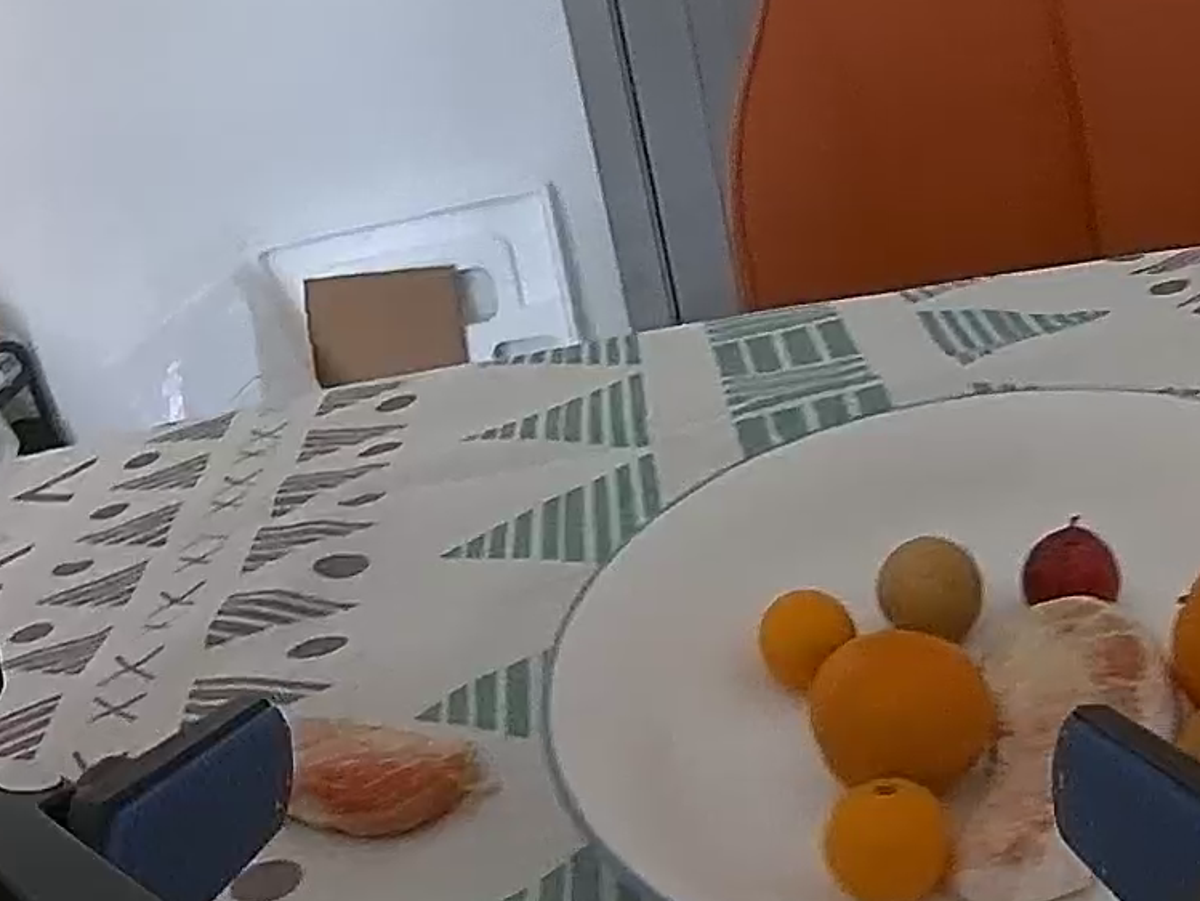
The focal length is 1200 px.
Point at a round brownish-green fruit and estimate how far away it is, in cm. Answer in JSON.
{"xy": [930, 584], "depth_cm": 27.6}
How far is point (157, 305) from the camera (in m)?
1.753
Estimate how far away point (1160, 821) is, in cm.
9.9
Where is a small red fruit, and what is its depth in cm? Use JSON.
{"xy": [1072, 563], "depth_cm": 27.3}
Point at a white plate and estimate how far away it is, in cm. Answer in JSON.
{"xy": [680, 757], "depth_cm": 24.8}
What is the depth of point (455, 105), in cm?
163.8
